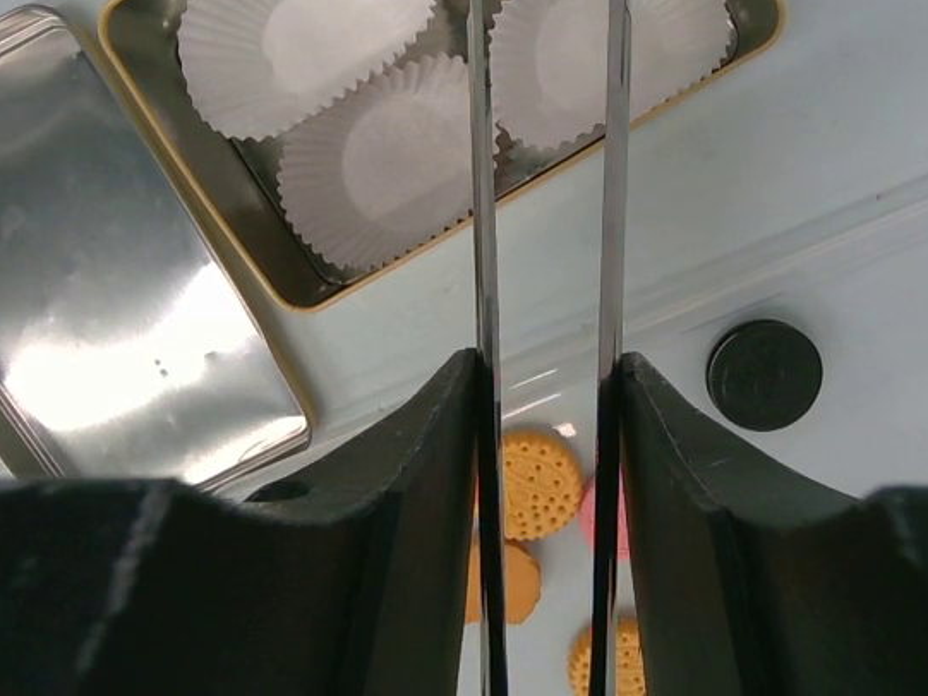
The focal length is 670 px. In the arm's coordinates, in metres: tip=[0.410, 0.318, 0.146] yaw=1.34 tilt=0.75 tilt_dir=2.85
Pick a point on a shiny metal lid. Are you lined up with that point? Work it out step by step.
Shiny metal lid: at (141, 371)
Where the gripper would land, going straight down: (537, 287)
Error right in the image ≈ -0.164 m
Error up in the image ≈ -0.032 m
Image right, in the arm's axes = (cos(yaw), sin(yaw)) = (cos(1.34), sin(1.34)) = (0.229, 0.973)
Image up, in the arm's axes = (-sin(yaw), cos(yaw)) = (-0.973, 0.229)
Move = error right × image right + error up × image up = -0.164 × (0.229, 0.973) + (-0.032) × (-0.973, 0.229) = (-0.006, -0.167) m
Target = tip + move = (0.410, 0.318) + (-0.006, -0.167) = (0.404, 0.151) m
Length of the move = √((-0.006)² + (-0.167)²) = 0.167 m
Lined up (within 0.02 m)? 0.167 ≥ 0.02, so no
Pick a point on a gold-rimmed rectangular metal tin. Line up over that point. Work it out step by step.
Gold-rimmed rectangular metal tin: at (225, 174)
Where the gripper would land, going straight down: (537, 287)
Error right in the image ≈ -0.111 m
Error up in the image ≈ 0.047 m
Image right, in the arm's axes = (cos(yaw), sin(yaw)) = (cos(1.34), sin(1.34)) = (0.229, 0.973)
Image up, in the arm's axes = (-sin(yaw), cos(yaw)) = (-0.973, 0.229)
Move = error right × image right + error up × image up = -0.111 × (0.229, 0.973) + 0.047 × (-0.973, 0.229) = (-0.071, -0.097) m
Target = tip + move = (0.410, 0.318) + (-0.071, -0.097) = (0.339, 0.221) m
Length of the move = √((-0.071)² + (-0.097)²) = 0.120 m
Lined up before the move (within 0.02 m)? 0.120 ≥ 0.02, so no
